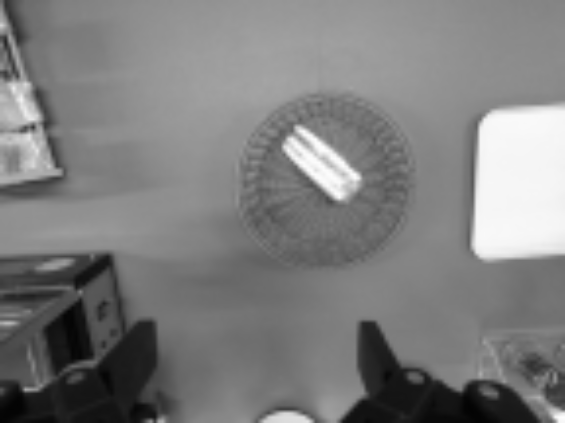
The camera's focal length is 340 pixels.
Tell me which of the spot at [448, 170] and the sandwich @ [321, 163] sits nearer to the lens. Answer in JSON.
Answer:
{"answer": "sandwich @ [321, 163]"}
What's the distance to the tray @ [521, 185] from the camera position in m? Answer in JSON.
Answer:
{"answer_m": 0.599}
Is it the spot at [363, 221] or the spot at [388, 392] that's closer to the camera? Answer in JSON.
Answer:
{"answer": "spot at [388, 392]"}
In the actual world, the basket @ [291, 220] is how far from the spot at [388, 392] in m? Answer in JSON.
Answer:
{"answer_m": 0.510}
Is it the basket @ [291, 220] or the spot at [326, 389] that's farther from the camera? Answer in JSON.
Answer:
{"answer": "spot at [326, 389]"}
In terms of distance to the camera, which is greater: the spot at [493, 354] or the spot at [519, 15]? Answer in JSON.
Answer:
{"answer": "spot at [493, 354]"}
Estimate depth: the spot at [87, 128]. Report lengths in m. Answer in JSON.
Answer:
{"answer_m": 0.581}
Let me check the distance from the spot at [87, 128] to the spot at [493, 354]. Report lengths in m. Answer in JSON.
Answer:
{"answer_m": 0.871}
